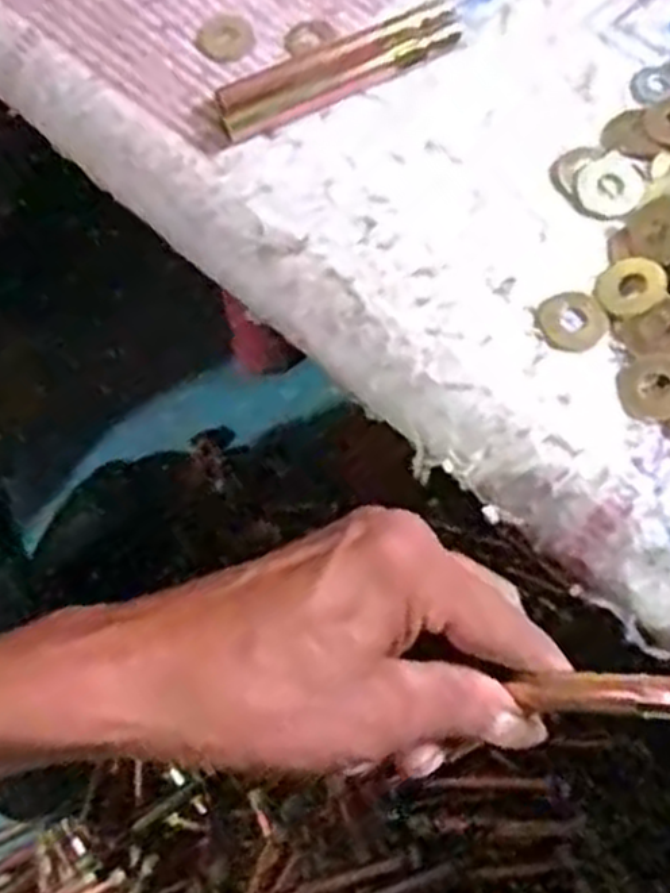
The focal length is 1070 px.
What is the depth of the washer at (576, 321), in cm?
38.7
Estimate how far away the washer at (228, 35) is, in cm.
43.9
